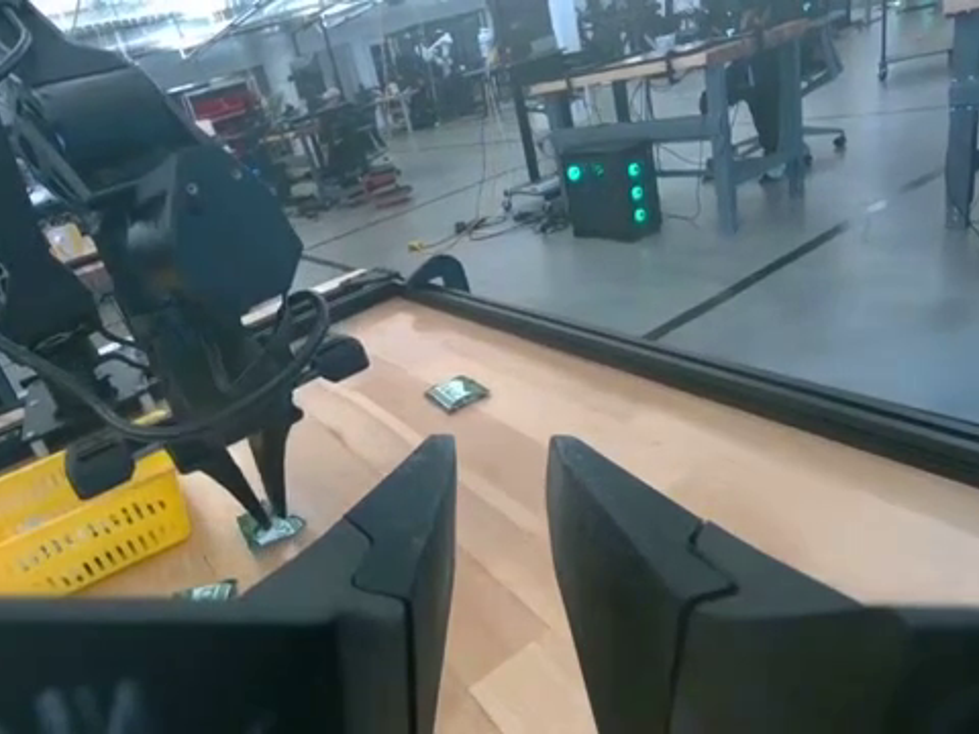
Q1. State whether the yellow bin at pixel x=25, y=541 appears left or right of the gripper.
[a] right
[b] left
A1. b

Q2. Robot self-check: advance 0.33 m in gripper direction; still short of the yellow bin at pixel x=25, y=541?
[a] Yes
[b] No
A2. b

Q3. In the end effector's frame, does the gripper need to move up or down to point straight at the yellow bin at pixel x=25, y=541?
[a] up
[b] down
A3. b

